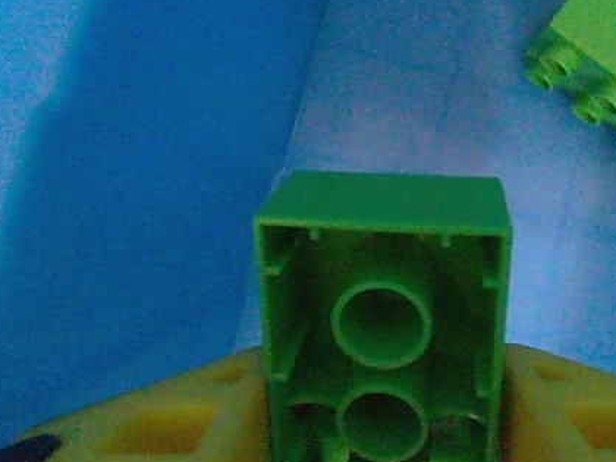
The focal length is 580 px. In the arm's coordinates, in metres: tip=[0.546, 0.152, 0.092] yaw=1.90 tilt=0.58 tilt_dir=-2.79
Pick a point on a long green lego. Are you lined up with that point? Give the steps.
Long green lego: at (385, 266)
Spot straight below the gripper: (387, 374)
Error right in the picture: about 0.000 m
Error up in the picture: about 0.018 m
Picture right, in the arm's axes = (cos(yaw), sin(yaw)) = (cos(1.90), sin(1.90)) = (-0.323, 0.946)
Picture up, in the arm's axes = (-sin(yaw), cos(yaw)) = (-0.946, -0.323)
Move = error right * picture right + error up * picture up = 0.000 * (-0.323, 0.946) + 0.018 * (-0.946, -0.323) = (-0.017, -0.006) m
Target = tip + move = (0.546, 0.152) + (-0.017, -0.006) = (0.529, 0.146) m
Length of the move = sqrt((-0.017)^2 + (-0.006)^2) = 0.018 m
Lined up (within 0.02 m)? 0.018 < 0.02, so yes
